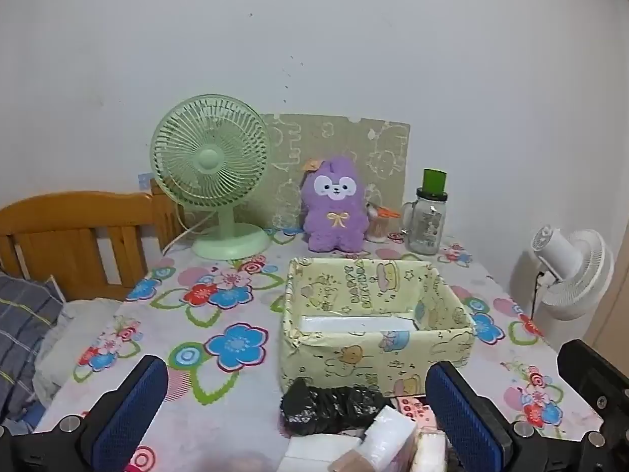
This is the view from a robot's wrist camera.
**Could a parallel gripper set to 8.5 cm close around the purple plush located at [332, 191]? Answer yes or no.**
no

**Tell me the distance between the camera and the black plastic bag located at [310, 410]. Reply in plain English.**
Somewhere near 25.5 cm.

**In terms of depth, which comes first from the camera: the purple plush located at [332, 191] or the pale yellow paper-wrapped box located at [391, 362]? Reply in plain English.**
The pale yellow paper-wrapped box, I think.

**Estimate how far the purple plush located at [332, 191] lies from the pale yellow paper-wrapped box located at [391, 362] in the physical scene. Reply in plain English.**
Approximately 44.2 cm.

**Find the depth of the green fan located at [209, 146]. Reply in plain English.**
The depth is 47.0 cm.

